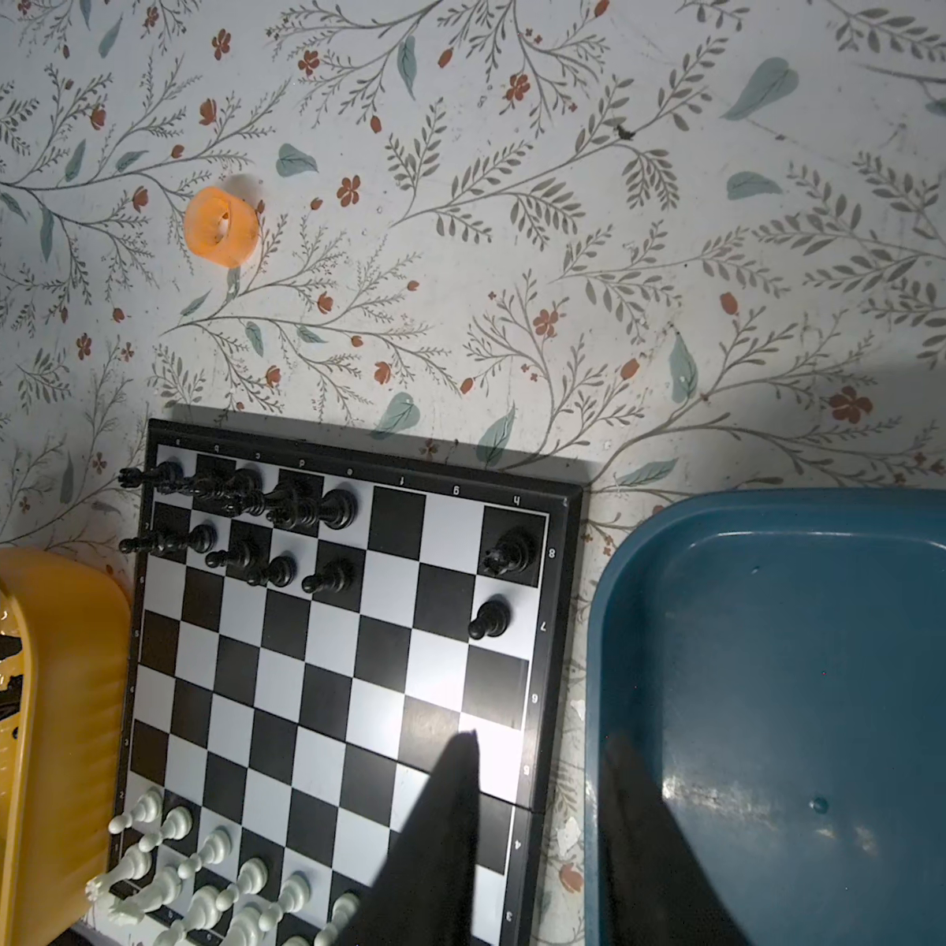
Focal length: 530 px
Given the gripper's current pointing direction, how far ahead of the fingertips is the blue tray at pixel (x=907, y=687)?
84 millimeters
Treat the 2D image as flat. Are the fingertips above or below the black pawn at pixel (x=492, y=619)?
Below
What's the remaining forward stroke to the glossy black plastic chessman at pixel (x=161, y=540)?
203 millimeters
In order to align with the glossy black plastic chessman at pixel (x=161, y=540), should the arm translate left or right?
Left
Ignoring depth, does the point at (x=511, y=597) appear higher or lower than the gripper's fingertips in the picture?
Higher
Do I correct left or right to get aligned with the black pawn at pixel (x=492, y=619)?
Left
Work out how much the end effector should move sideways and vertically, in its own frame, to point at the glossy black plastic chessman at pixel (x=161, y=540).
Left by 224 millimeters, down by 95 millimeters
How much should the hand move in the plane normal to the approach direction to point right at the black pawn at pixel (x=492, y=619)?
Left by 20 millimeters, down by 81 millimeters
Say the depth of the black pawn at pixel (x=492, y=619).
240 millimeters
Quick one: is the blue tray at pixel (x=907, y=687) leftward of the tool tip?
No
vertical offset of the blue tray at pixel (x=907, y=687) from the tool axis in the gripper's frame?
Down by 79 millimeters
